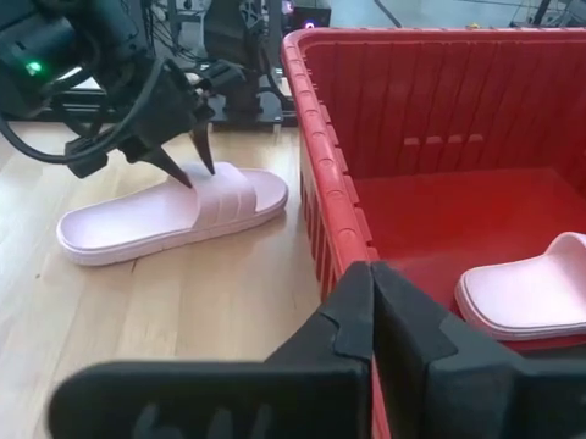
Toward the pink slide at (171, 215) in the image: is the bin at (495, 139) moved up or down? Down
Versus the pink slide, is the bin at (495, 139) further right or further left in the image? Right
